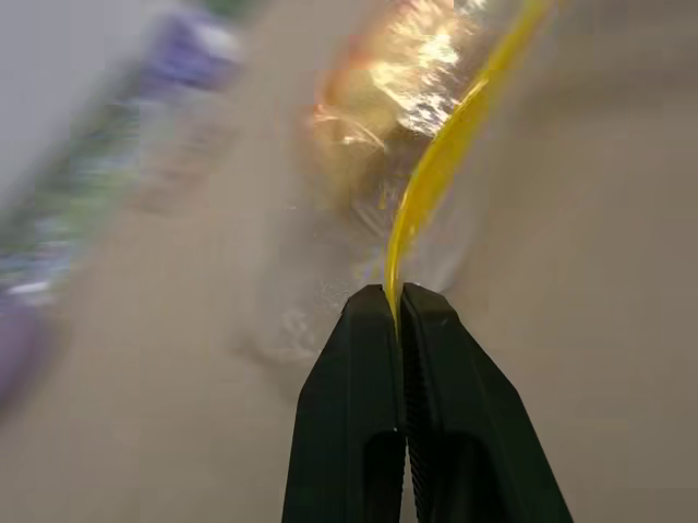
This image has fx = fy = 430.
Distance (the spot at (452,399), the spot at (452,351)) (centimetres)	1
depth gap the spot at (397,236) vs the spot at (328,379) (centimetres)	3
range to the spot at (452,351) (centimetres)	7
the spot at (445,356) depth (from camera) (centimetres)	7
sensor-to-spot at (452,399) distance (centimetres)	6
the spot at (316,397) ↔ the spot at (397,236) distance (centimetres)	5
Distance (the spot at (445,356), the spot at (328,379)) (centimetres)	2
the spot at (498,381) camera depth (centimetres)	7
